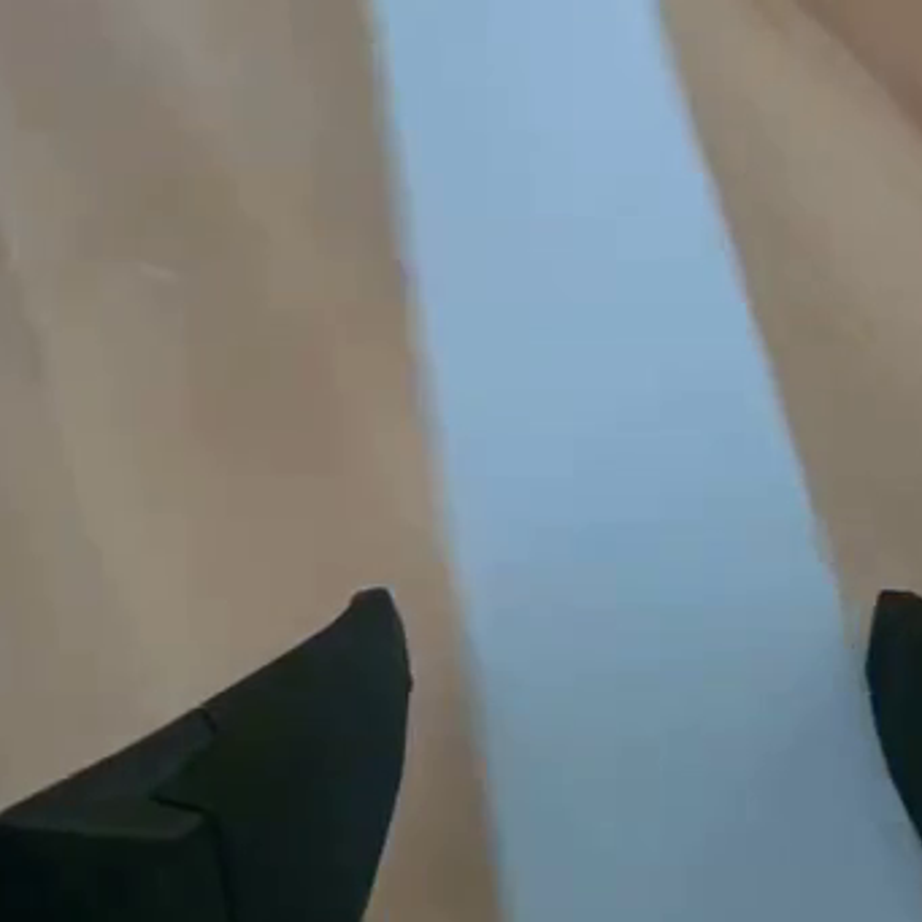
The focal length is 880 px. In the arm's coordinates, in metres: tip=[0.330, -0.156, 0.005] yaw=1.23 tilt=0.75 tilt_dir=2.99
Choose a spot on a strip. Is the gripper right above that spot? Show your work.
Strip: at (601, 488)
Where the gripper would land: (658, 656)
Offset right in the image ≈ -0.008 m
Offset up in the image ≈ 0.025 m
Image right, in the arm's axes = (cos(yaw), sin(yaw)) = (cos(1.23), sin(1.23)) = (0.334, 0.942)
Image up, in the arm's axes = (-sin(yaw), cos(yaw)) = (-0.942, 0.334)
Move = offset right × image right + offset up × image up = -0.008 × (0.334, 0.942) + 0.025 × (-0.942, 0.334) = (-0.026, 0.001) m
Goal = tip + move = (0.330, -0.156) + (-0.026, 0.001) = (0.304, -0.155) m
Length of the move = √((-0.026)² + 0.001²) = 0.026 m
Lined up (within 0.02 m)? 0.026 ≥ 0.02, so no
